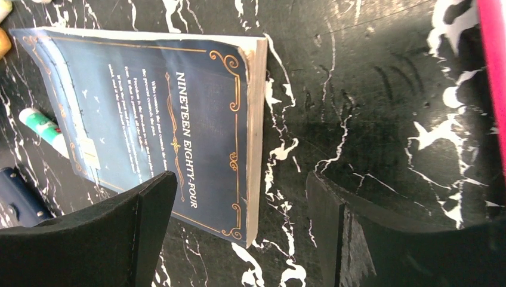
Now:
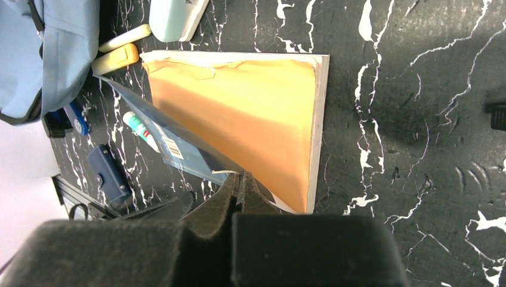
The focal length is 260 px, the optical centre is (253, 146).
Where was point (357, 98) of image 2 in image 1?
[240, 11]
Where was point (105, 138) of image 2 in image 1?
[10, 159]
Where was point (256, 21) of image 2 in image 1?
out of view
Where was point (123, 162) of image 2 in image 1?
[36, 184]
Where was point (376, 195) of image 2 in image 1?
[295, 139]
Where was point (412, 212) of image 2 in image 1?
[340, 150]
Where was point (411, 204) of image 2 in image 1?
[336, 138]
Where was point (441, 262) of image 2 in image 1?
[389, 208]
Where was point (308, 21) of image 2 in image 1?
out of view
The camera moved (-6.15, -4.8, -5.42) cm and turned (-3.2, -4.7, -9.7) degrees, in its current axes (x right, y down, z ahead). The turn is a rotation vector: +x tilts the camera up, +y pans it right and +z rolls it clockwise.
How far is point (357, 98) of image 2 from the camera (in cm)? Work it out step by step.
Match in image 1: (240, 11)
Lens distortion: small
With the camera's turn undone = (240, 11) rotated by (3.2, 4.7, 9.7) degrees = (286, -7)
Shift in y = -7 - 98 = -105 px
Pixels from centre = -7 - 146 = -153 px
Depth = (focal length * move down - pixels from centre * move ahead) / shift = (260 * (-4.8) - (-153) * (-5.42)) / (-105) = (-1248 - 829.26) / (-105) = -2077.26 / (-105) = 19.8 cm
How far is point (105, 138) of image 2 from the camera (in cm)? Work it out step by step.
Match in image 1: (10, 159)
Lens distortion: small
With the camera's turn undone = (10, 159) rotated by (3.2, 4.7, 9.7) degrees = (49, 107)
Shift in x = 49 - 105 = -56 px
Pixels from centre = 49 - 253 = -204 px
Depth = (focal length * move right - pixels from centre * move ahead) / shift = (260 * (-6.15) - (-204) * (-5.42)) / (-56) = (-1599 - 1105.68) / (-56) = -2704.68 / (-56) = 48.3 cm
